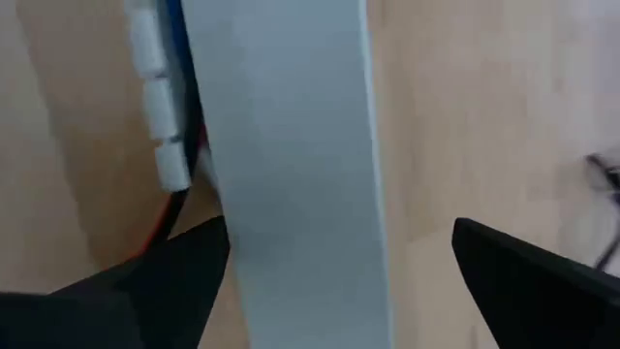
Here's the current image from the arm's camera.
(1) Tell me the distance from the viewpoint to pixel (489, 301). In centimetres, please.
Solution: 8.7
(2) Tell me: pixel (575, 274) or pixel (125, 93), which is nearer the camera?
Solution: pixel (575, 274)
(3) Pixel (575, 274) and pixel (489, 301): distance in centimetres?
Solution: 2.7
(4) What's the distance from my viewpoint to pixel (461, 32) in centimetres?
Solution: 17.0
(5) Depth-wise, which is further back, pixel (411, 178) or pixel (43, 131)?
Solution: pixel (411, 178)
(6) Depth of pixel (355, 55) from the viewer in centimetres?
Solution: 8.3
